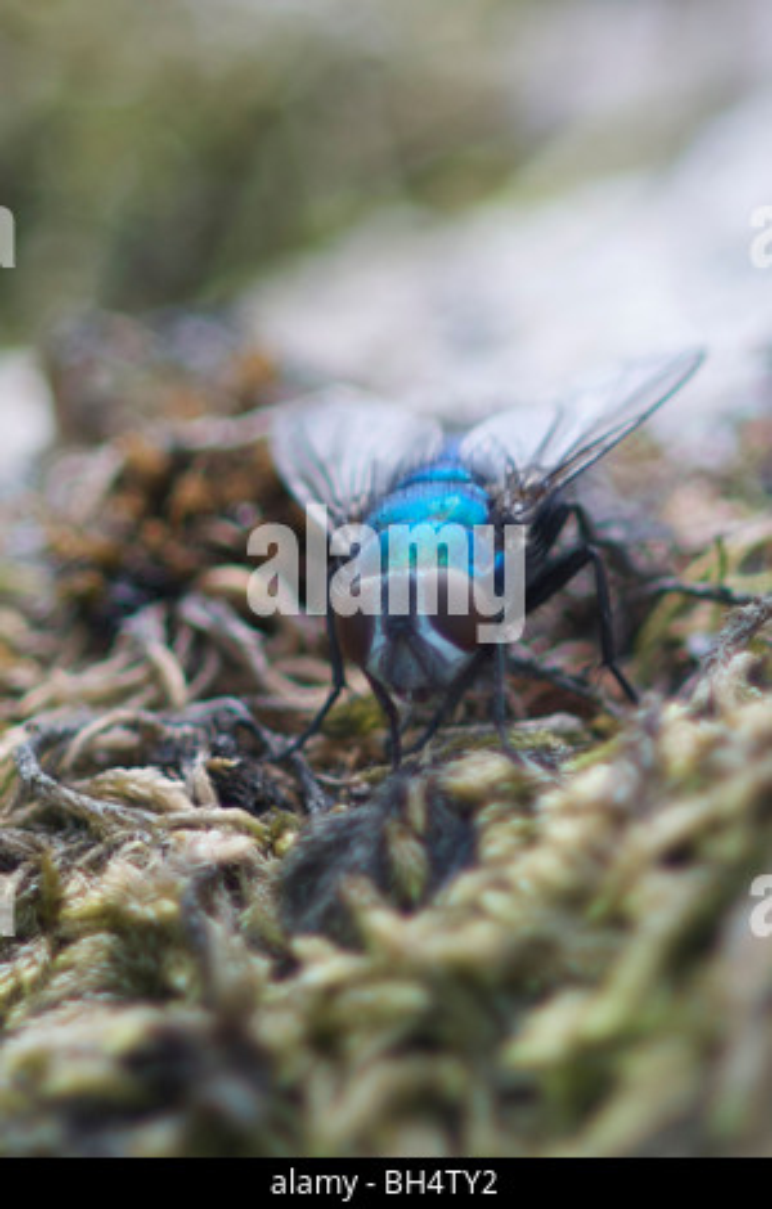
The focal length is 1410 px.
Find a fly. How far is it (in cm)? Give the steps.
Position in the image: (469, 497)
Endpoints: (294, 744), (701, 353)
Size in the image = sqrt((701 - 294)^2 + (744 - 353)^2) = 564 px
True size ≈ 1.4 cm
Distance from the camera = focal length * true size / size in the image = 1410 * 1.4 / 564 = 3.5 cm
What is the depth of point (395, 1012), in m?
0.022
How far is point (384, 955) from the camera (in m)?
0.023
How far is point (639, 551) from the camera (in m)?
0.037
